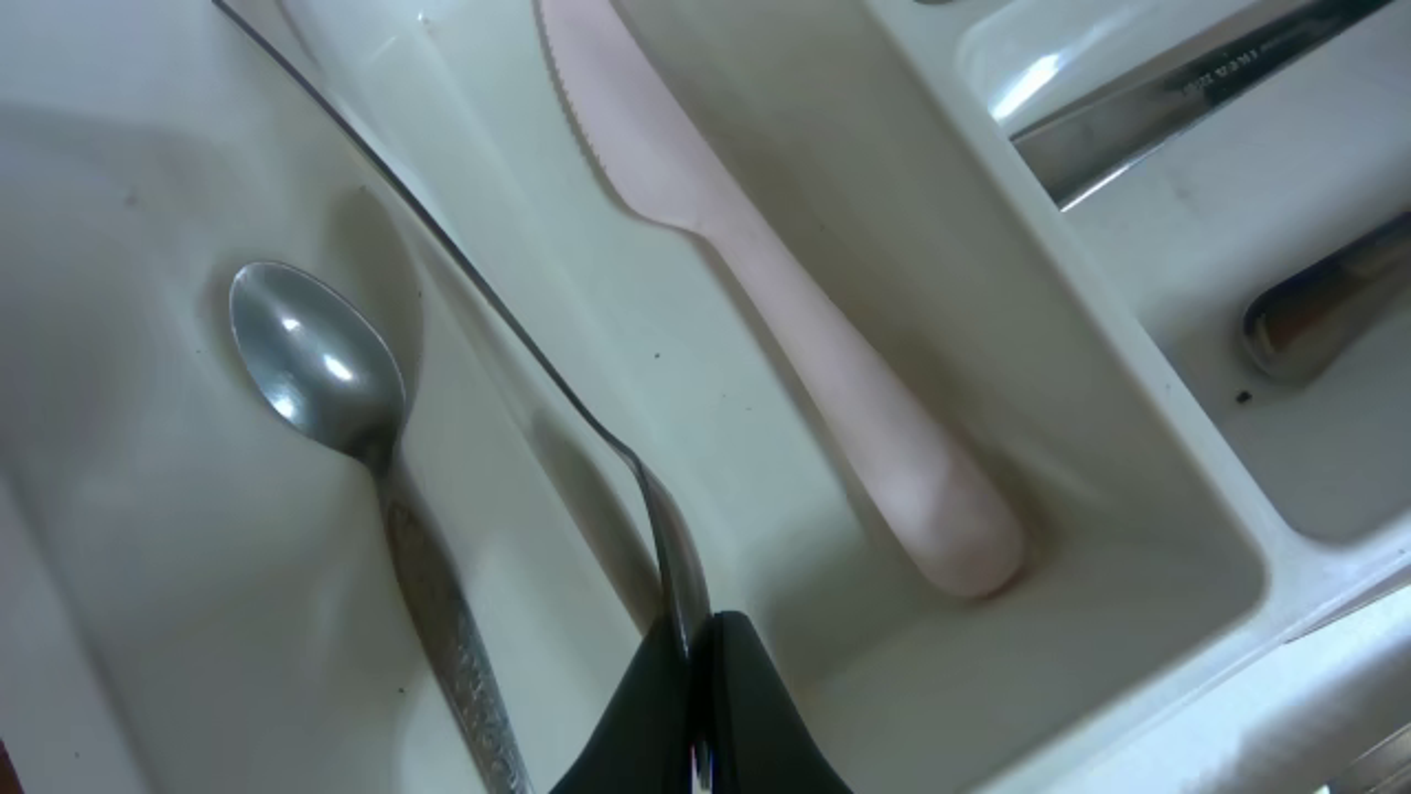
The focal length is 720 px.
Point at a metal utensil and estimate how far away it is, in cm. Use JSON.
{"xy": [1310, 316], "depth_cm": 15.1}
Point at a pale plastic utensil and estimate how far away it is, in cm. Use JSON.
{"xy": [942, 508], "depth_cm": 15.1}
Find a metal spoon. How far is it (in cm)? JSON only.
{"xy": [316, 353], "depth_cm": 15.3}
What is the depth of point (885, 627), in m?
0.150
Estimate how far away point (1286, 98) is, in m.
0.158
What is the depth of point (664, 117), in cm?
16.5
